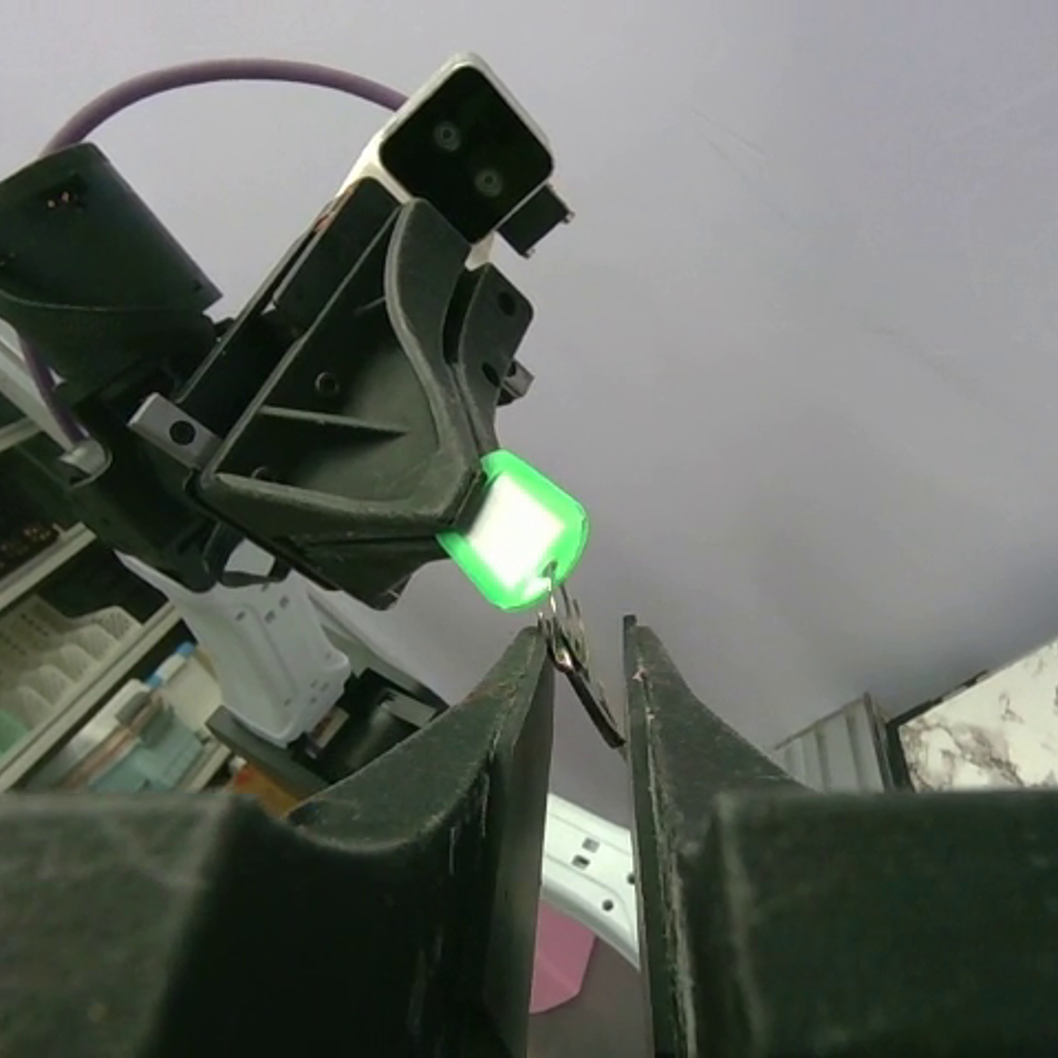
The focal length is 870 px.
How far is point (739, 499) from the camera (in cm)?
64.3
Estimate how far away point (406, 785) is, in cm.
8.3
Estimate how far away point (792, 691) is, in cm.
72.4
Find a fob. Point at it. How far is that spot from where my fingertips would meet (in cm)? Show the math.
Where the fingertips would meet: at (587, 648), depth ≈ 14.9 cm
Fob: at (512, 530), depth ≈ 15.0 cm
Ahead = object depth - fingertip depth = 15.0 - 14.9 = 0.1 cm
Right of the fingertips ≈ -1.3 cm
Down from the fingertips ≈ -2.0 cm
Total distance = sqrt(ahead^2 + right^2 + down^2) = sqrt(0.1^2 + (-1.3)^2 + (-2.0)^2) = 2.4 cm
